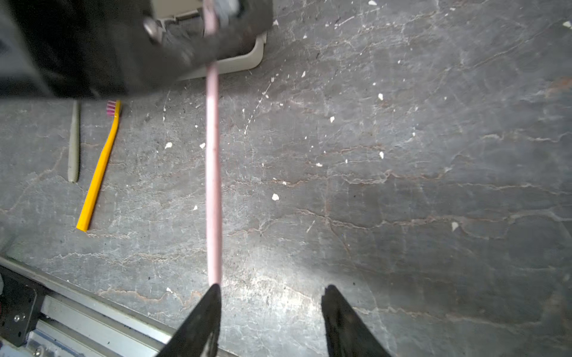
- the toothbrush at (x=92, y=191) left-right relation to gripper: left
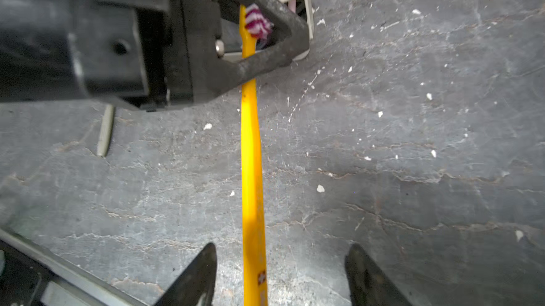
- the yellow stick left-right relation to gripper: left
